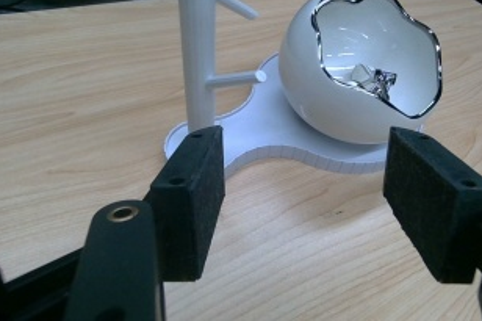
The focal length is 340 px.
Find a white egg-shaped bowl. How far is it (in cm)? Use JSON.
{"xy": [356, 39], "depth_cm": 31.5}
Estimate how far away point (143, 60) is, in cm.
35.1
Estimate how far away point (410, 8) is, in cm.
52.1
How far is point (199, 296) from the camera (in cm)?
20.9
